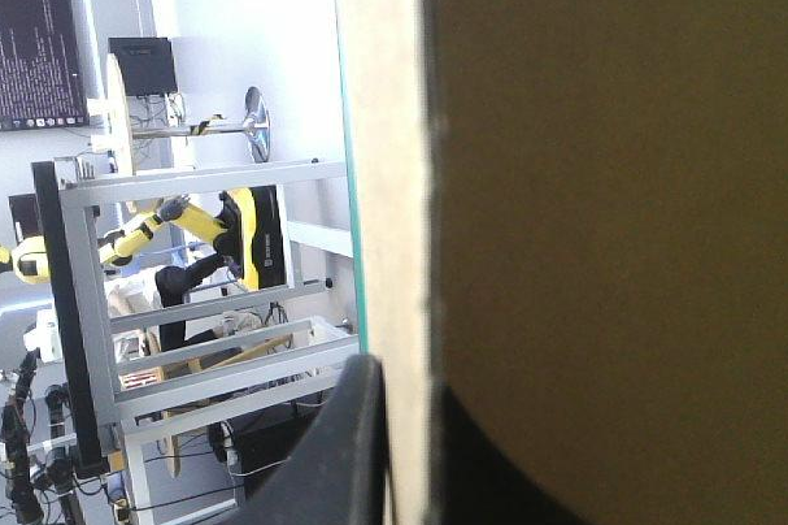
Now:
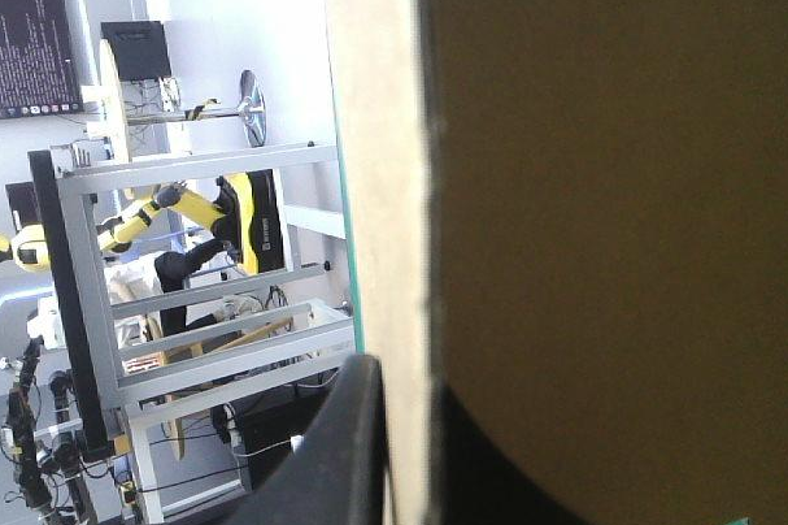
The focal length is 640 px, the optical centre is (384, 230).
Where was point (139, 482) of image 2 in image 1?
[133, 500]
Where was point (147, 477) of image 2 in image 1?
[141, 495]
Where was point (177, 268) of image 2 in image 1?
[177, 282]
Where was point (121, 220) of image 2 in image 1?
[123, 233]
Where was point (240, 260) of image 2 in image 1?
[241, 276]
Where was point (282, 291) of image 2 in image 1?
[282, 308]
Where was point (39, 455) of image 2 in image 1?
[32, 470]
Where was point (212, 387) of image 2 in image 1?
[209, 404]
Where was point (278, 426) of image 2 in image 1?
[276, 446]
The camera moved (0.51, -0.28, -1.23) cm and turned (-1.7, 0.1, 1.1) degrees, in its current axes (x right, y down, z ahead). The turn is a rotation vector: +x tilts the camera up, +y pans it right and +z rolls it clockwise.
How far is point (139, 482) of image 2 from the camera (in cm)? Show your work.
Match in image 1: (133, 500)
Lens distortion: small
Without the rotation = (133, 500) rotated by (1.7, -0.1, -1.1) degrees = (140, 483)
Parallax in x = 140 - 139 = 1 px, too small to triangulate
Estimated depth ~ 175.7 cm
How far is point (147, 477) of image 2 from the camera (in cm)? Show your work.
Match in image 1: (141, 495)
Lens distortion: small
Without the rotation = (141, 495) rotated by (1.7, -0.1, -1.1) degrees = (147, 478)
Parallax in y = 478 - 477 = 1 px, too small to triangulate
Estimated depth ~ 176.0 cm
